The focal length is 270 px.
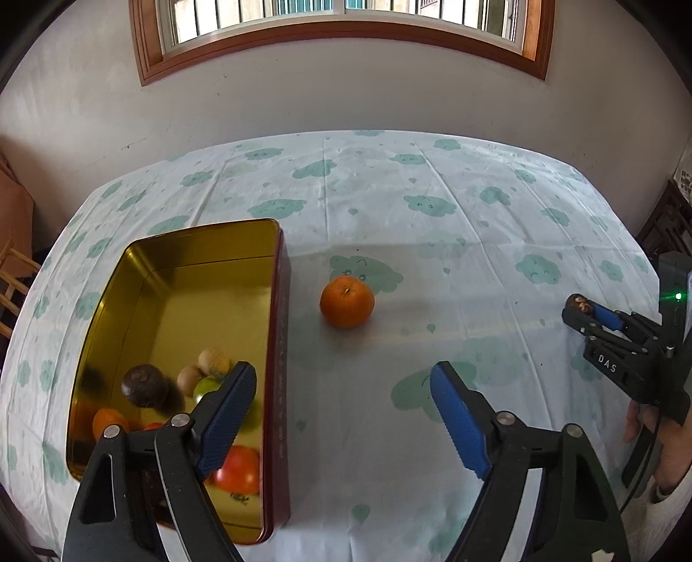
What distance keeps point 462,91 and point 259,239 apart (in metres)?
0.945

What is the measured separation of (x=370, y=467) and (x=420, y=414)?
5.0cm

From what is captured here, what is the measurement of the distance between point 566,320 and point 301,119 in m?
0.959

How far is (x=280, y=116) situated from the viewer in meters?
0.780

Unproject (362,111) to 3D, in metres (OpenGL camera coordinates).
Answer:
(0.063, 0.638, -0.772)

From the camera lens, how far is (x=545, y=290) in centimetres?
22.9

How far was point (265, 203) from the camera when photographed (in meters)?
0.311

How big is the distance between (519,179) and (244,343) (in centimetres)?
49.7

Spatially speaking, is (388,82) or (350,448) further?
(388,82)

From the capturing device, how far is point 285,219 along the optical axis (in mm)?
290

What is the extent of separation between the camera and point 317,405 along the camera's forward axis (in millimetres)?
174

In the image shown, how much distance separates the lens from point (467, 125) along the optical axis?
0.777 meters

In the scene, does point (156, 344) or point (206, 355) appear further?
point (156, 344)

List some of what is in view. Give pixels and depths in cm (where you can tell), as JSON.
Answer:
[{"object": "wooden chair", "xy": [11, 281]}, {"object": "wood-framed window", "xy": [341, 30]}, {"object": "pale plaster wall", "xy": [346, 100], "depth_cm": 74.0}]

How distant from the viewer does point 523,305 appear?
0.717ft

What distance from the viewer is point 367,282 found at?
23.6 cm

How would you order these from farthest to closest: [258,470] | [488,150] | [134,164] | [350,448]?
1. [134,164]
2. [488,150]
3. [350,448]
4. [258,470]

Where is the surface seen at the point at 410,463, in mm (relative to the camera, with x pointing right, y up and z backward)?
(44, -112, -148)
